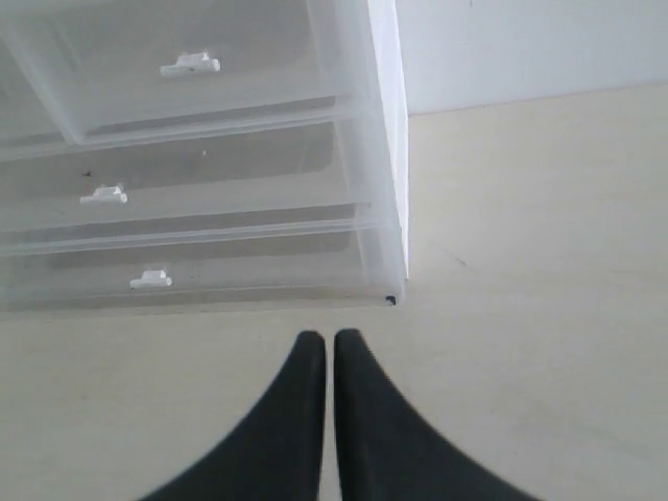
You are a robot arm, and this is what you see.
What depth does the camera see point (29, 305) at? Around 0.436 meters
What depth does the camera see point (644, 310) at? Around 0.317 meters
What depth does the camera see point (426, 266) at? Around 0.382 meters
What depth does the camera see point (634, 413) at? Around 0.271 meters
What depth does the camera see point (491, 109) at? Around 0.540 meters
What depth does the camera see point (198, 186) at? Around 0.339 meters
